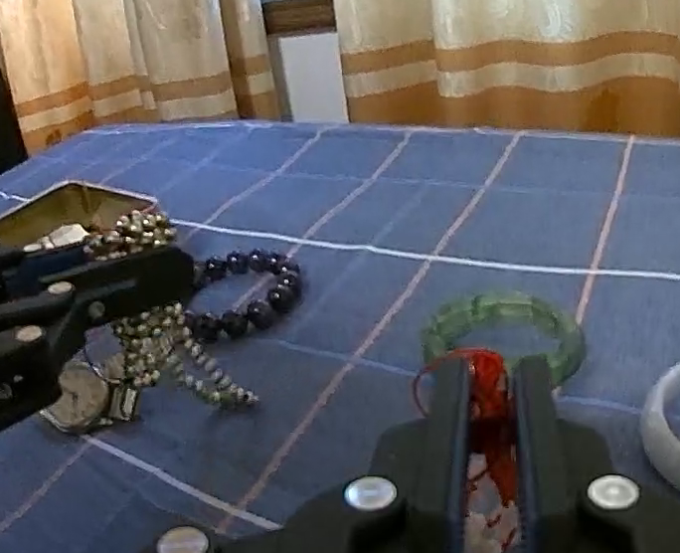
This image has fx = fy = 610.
Could you estimate how far point x=211, y=311 is from the camera, in cm? Number only. 33.7
What is the depth value of point x=548, y=244, in cm? Number only. 32.6
210 cm: is point x=192, y=21 farther than that from the camera? Answer yes or no. No
How much depth separates point x=155, y=316 from point x=17, y=211, in cm? Number only. 22.6
Now determine: point x=274, y=67 or point x=31, y=454, which is farther from the camera? point x=274, y=67
Any idea how far point x=31, y=454 is from point x=17, y=211, in cm? Number only. 23.3
Could you tell me how far apart point x=192, y=21 and point x=274, y=67 really are, in cm? Number only. 19.9
